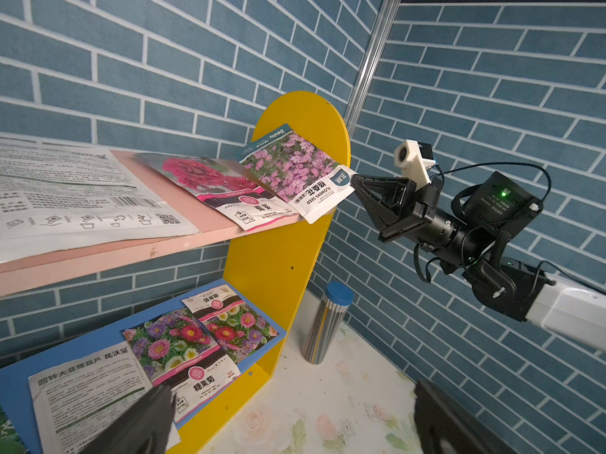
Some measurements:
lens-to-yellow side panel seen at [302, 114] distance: 42.5 cm.
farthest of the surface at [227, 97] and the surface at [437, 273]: The surface at [437, 273].
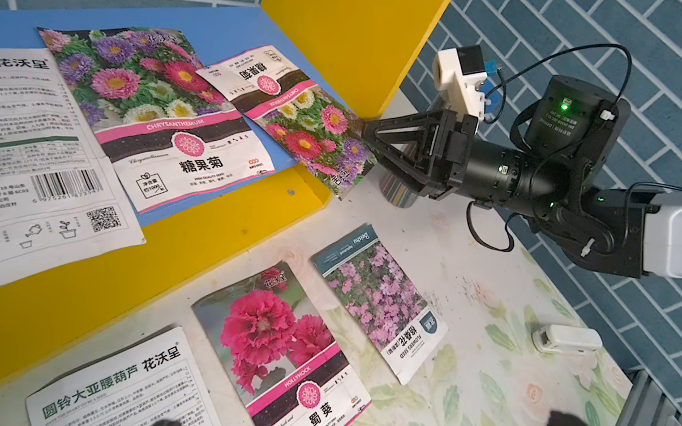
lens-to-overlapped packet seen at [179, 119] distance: 30.9 cm.
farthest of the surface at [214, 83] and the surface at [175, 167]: The surface at [214, 83].
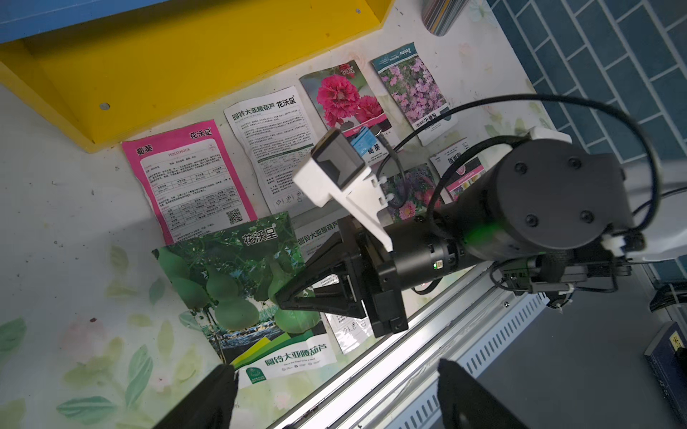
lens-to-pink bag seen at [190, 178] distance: 30.7 cm.
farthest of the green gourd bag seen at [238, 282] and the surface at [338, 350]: The surface at [338, 350].
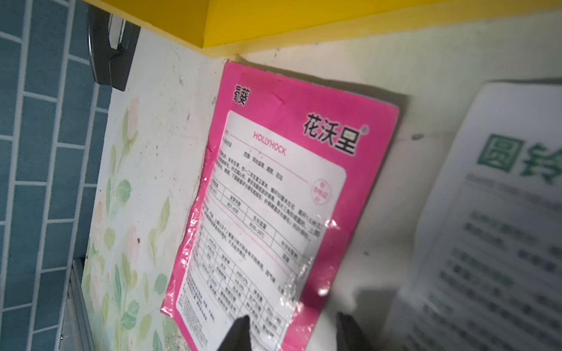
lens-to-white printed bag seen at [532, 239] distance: 6.3 cm.
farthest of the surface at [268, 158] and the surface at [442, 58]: The surface at [268, 158].
